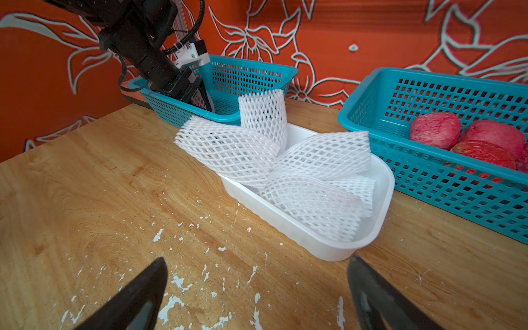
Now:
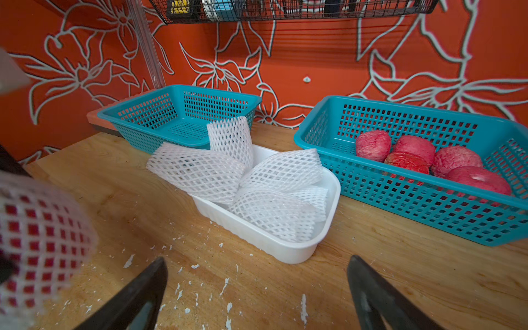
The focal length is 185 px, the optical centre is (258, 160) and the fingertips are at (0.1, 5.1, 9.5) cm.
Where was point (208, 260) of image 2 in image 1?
[235, 244]
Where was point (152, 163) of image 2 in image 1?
[180, 137]
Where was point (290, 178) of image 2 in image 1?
[332, 164]
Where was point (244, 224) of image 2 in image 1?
[276, 211]
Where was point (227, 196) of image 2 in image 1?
[259, 179]
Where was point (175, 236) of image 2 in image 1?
[202, 215]
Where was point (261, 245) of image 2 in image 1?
[293, 236]
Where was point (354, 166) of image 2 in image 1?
[414, 155]
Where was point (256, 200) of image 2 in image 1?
[291, 187]
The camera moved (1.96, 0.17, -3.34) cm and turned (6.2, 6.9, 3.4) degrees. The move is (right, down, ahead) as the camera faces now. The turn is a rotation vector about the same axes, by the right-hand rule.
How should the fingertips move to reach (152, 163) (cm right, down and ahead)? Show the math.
In image 1: (180, 137)
Lens distortion: small
With the camera's turn undone = (180, 137) rotated by (-6.2, -6.9, -3.4) degrees = (152, 162)
Disparity in y = 162 - 163 = -1 px, too small to triangulate
Depth ≈ 26.3 cm
Right of the camera = (x - centre x) × depth / focal length = (152 - 258) × 26.3 / 185 = -15.1 cm
Down from the camera = (y - centre y) × depth / focal length = (163 - 160) × 26.3 / 185 = 0.4 cm
Offset = (right, down, depth) - fingertips = (-15.1, 0.4, 26.3) - (0.1, 5.1, 9.5) = (-15.2, -4.7, 16.8) cm
Between the fingers? no
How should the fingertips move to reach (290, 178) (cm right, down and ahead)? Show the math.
In image 1: (332, 164)
Lens distortion: small
With the camera's turn undone = (332, 164) rotated by (-6.2, -6.9, -3.4) degrees = (308, 180)
Disparity in x = 308 - 290 = 18 px
Pixels from centre = 308 - 258 = 50 px
Depth = (focal length × move right - pixels from centre × move ahead) / disparity = (185 × 1.96 - 50 × (-3.34)) / 18 = (362.6 - (-167)) / 18 = 529.6 / 18 = 29.4 cm
Right of the camera ≈ 5.1 cm
Down from the camera ≈ 2.5 cm
Offset = (right, down, depth) - fingertips = (5.1, 2.5, 29.4) - (0.1, 5.1, 9.5) = (5.0, -2.6, 19.9) cm
Between the fingers? no
